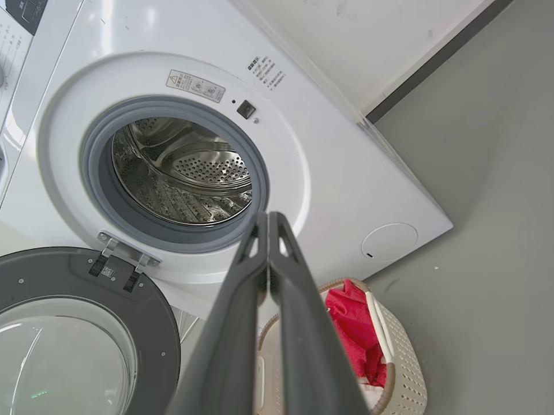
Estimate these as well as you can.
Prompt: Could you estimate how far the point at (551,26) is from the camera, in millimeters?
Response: Depth: 683 mm.

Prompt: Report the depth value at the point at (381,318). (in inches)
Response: The camera is 18 in from the point at (381,318).

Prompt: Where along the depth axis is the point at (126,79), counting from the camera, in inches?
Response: Depth: 16 in.

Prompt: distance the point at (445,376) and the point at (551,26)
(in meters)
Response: The distance is about 0.85 m.

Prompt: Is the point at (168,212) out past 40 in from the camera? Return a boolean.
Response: false

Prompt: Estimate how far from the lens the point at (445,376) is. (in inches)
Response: Around 19 in.

